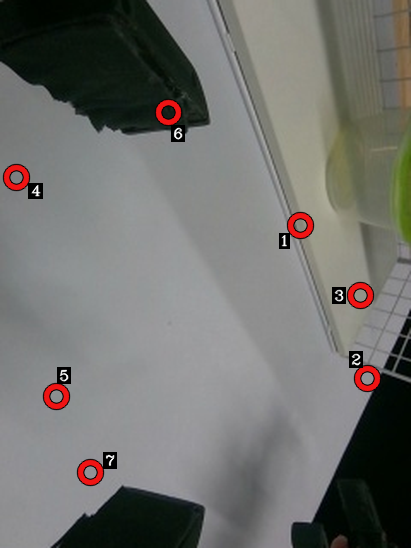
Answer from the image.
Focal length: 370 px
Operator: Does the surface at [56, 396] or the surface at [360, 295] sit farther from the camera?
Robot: surface at [360, 295]
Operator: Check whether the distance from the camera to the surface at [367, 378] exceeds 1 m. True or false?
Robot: false
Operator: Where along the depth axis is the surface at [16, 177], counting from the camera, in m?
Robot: 0.146
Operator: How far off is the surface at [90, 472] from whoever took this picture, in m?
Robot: 0.203
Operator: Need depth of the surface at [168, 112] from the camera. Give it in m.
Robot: 0.078
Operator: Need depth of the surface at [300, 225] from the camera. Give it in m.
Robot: 0.292
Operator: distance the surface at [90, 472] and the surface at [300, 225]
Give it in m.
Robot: 0.221
